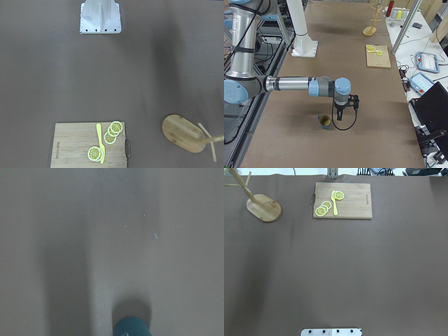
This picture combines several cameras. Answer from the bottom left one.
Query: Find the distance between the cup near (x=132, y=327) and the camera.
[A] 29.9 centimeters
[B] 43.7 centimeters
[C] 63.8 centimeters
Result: [A]
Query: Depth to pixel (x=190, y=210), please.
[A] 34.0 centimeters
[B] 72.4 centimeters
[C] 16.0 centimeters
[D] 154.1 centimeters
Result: [A]
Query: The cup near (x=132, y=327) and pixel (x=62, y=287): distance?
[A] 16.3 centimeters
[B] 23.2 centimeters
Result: [A]
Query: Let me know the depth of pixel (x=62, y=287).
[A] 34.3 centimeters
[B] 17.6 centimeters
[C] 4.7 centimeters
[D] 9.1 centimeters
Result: [A]
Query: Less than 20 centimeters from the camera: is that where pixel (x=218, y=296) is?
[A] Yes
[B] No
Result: [B]
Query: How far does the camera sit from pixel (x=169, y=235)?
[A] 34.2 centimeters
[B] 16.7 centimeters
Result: [A]
